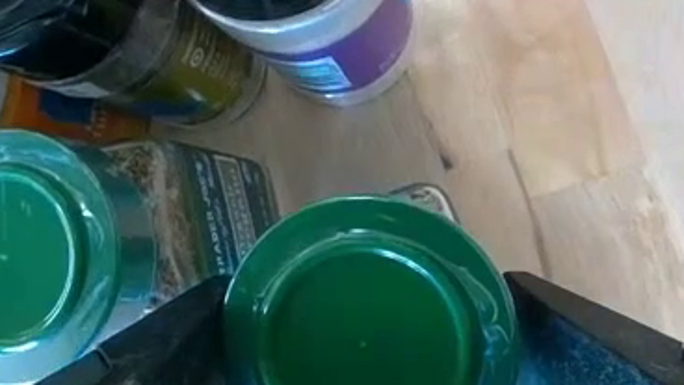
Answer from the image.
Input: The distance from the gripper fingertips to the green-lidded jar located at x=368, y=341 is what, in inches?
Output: The green-lidded jar located at x=368, y=341 is 0.9 inches away.
